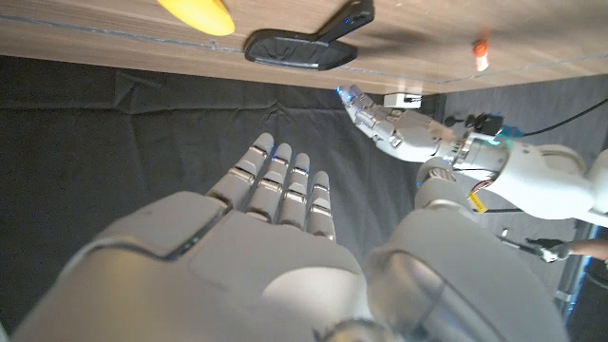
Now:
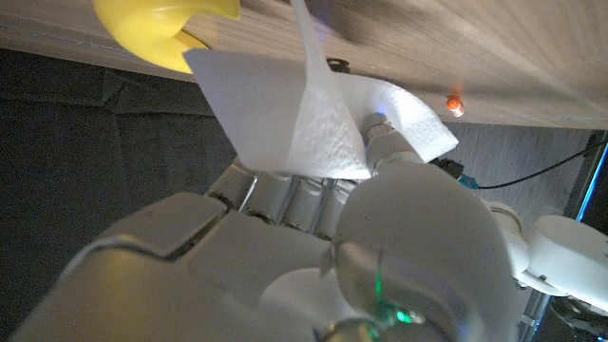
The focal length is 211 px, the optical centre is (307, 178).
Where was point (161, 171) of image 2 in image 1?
[178, 168]
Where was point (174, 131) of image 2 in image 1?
[187, 127]
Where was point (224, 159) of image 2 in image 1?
[238, 151]
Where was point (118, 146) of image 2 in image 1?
[134, 146]
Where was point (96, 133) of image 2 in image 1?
[112, 135]
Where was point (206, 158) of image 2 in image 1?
[220, 152]
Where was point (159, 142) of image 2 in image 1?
[173, 139]
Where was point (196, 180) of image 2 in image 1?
[211, 176]
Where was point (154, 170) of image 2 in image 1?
[170, 168]
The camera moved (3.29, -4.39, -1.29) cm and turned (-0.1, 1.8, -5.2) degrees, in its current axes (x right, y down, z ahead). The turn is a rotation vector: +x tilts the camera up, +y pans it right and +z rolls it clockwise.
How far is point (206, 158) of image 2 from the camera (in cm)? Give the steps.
Same point in image 1: (220, 152)
Lens distortion: small
Corrected for the turn = (220, 152) rotated by (0.1, -1.8, 5.2) degrees = (215, 143)
Shift in y = 143 − 158 = -15 px
Pixels from centre = 143 − 178 = -35 px
Depth = (focal length × move down − pixels from centre × move ahead) ÷ shift = (211 × (-4.39) − (-35) × (-1.29)) ÷ (-15) = (-926.29 − 45.15) ÷ (-15) = -971.44 ÷ (-15) = 64.8 cm
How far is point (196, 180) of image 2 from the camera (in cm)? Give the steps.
Same point in image 1: (211, 176)
Lens distortion: small
Corrected for the turn = (211, 176) rotated by (0.1, -1.8, 5.2) degrees = (203, 166)
Shift in y = 166 − 180 = -14 px
Pixels from centre = 166 − 178 = -12 px
Depth = (focal length × move down − pixels from centre × move ahead) ÷ shift = (211 × (-4.39) − (-12) × (-1.29)) ÷ (-14) = (-926.29 − 15.48) ÷ (-14) = -941.77 ÷ (-14) = 67.3 cm
